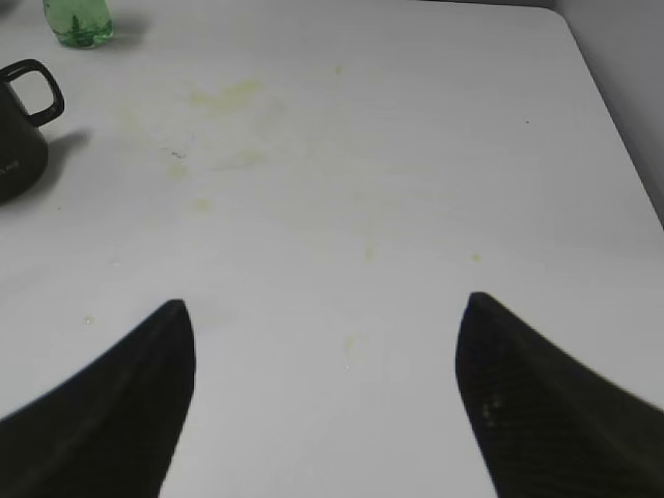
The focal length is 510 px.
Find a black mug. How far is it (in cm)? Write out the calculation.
Position in the image: (24, 149)
Opposite edges: (32, 60), (32, 185)
Apparent size = 185 - 60 = 125 px
Actual size ~ 9.5 cm
Depth = focal length * actual size / apparent size = 510 * 9.5 / 125 = 38.8 cm
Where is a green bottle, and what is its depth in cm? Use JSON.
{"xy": [81, 23], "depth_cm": 51.8}
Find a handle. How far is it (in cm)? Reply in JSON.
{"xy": [19, 67], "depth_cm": 38.5}
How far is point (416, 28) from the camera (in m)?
0.586
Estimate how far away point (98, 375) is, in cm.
8.4
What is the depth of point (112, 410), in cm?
7.7
